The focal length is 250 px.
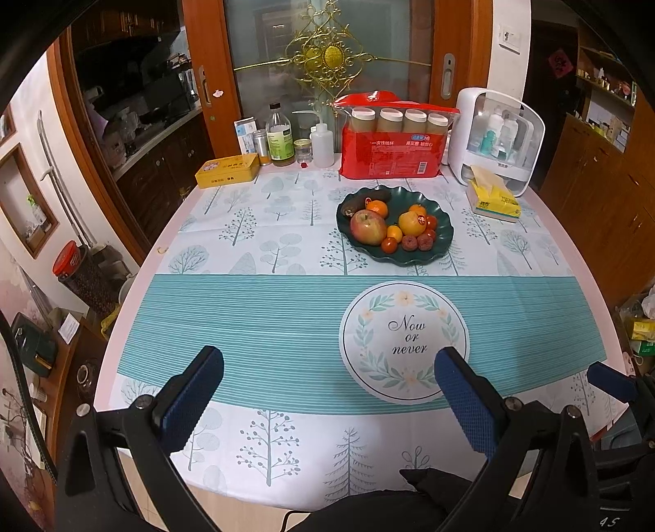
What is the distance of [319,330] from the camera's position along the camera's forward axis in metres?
0.374

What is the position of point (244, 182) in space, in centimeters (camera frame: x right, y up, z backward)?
(-23.6, 27.4, -66.5)

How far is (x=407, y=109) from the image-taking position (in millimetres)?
490

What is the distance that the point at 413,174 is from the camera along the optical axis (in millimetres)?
633

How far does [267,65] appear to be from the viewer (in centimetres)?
54.6

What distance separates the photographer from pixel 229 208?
58.6 centimetres

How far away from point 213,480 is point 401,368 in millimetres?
309

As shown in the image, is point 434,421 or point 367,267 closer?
point 434,421

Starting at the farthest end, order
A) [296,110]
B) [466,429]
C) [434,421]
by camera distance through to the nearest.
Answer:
1. [296,110]
2. [434,421]
3. [466,429]

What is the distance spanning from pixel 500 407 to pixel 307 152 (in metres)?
0.764

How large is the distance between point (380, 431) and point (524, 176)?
749 millimetres

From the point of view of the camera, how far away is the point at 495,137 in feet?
1.750

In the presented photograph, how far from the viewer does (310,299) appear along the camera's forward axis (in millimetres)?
408

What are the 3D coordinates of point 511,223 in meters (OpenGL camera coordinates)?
(0.487, 0.143, -0.519)

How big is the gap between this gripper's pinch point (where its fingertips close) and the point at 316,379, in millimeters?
222

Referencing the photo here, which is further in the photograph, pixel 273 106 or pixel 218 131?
pixel 218 131

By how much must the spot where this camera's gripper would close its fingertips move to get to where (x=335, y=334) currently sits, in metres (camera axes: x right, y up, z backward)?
(0.014, -0.050, -0.237)

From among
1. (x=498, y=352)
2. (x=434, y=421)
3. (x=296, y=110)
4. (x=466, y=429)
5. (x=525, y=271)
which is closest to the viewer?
(x=466, y=429)

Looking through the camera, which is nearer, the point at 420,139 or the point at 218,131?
the point at 420,139

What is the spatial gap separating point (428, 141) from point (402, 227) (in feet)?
0.935

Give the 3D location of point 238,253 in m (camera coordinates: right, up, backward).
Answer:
(-0.175, 0.048, -0.483)

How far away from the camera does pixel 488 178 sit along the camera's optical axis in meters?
0.503

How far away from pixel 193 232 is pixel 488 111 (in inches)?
34.82

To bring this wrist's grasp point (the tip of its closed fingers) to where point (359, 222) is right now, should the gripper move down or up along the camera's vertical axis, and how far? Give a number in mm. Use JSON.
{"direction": "up", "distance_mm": 134}

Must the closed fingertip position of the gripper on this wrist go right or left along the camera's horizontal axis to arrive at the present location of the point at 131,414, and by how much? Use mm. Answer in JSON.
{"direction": "left", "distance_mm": 65}

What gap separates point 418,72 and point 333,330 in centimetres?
78.7

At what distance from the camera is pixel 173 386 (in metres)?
0.075
